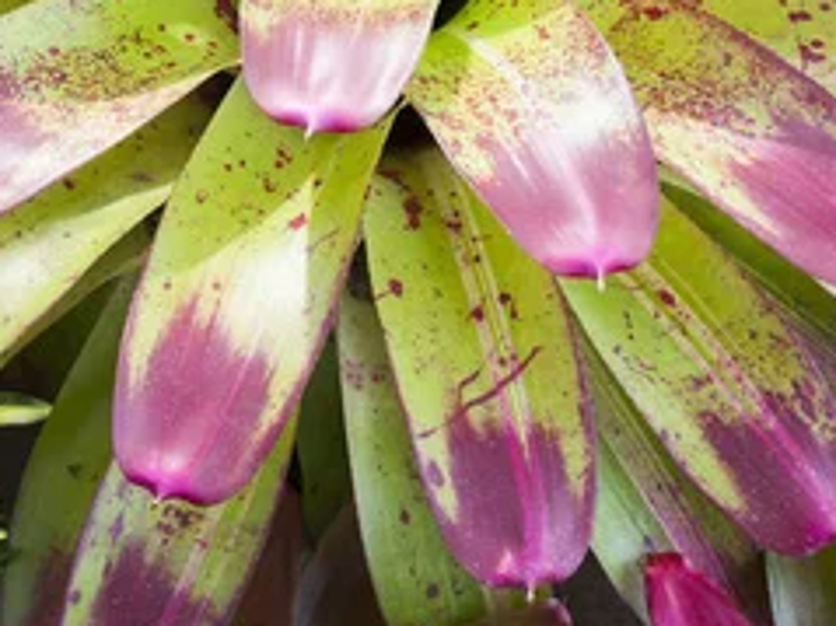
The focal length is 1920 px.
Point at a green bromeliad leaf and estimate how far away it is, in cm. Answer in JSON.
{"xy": [236, 299], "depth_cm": 83.6}
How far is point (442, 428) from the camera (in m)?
0.87
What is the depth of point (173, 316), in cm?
82.9
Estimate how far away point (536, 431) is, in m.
0.87
